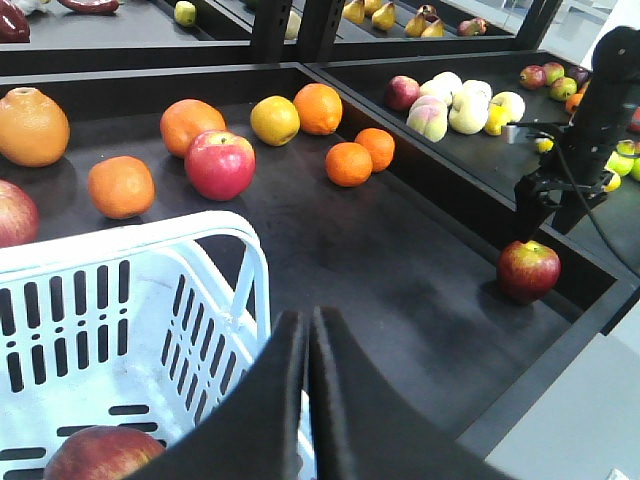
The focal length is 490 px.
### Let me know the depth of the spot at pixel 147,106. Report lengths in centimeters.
82.9 centimeters

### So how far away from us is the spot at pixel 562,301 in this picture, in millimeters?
704 millimeters

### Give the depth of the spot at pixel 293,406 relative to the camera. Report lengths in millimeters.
77 millimeters

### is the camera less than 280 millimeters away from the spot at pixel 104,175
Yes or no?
no

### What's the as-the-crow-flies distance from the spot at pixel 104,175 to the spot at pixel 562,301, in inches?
24.9 inches

